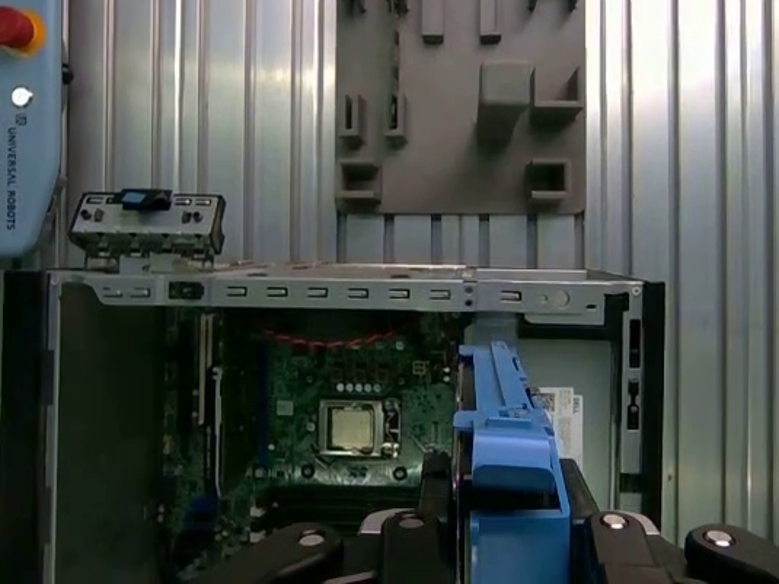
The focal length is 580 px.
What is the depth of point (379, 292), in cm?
30.8
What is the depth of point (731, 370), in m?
0.479
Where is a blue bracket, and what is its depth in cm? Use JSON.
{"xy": [519, 546], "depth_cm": 11.4}
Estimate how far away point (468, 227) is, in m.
0.479
